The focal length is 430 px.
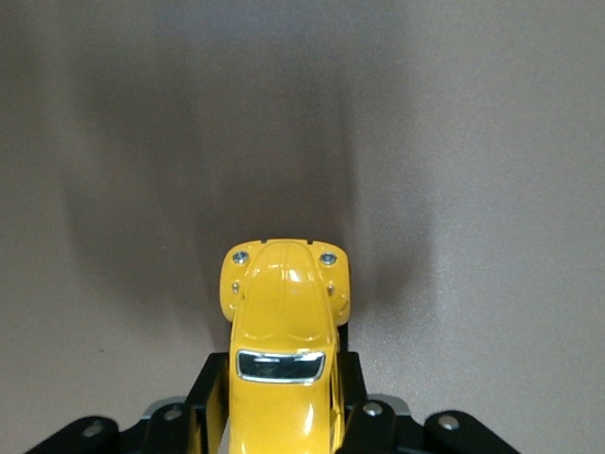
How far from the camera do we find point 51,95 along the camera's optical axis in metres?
0.16

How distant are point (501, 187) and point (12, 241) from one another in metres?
0.20

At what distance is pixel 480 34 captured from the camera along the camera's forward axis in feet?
0.49

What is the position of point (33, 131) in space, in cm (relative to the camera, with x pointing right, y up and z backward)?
(-10.6, 3.8, -16.7)

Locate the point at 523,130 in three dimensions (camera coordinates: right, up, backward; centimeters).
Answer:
(8.2, 3.6, -15.3)

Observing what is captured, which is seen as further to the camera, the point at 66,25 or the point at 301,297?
the point at 66,25

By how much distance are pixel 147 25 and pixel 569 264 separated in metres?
0.18

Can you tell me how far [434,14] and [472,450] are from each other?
0.449 ft

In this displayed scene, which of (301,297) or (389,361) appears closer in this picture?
(301,297)

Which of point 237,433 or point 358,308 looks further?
point 358,308

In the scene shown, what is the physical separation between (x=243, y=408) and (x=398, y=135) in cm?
10.8

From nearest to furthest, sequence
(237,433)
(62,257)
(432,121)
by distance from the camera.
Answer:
1. (237,433)
2. (432,121)
3. (62,257)

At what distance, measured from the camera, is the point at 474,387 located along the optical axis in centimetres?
17.3

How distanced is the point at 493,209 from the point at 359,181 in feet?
0.17

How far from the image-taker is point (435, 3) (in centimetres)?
14.7

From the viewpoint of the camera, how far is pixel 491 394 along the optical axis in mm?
173

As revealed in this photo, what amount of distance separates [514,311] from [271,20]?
145mm

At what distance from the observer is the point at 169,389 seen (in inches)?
7.20

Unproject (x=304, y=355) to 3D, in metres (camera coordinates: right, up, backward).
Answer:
(0.001, -0.040, -0.134)

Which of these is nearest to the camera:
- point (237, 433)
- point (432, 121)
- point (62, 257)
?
point (237, 433)

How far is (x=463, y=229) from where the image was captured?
6.36 inches

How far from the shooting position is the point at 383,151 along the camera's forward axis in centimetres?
15.9

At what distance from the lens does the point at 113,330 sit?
0.591 ft
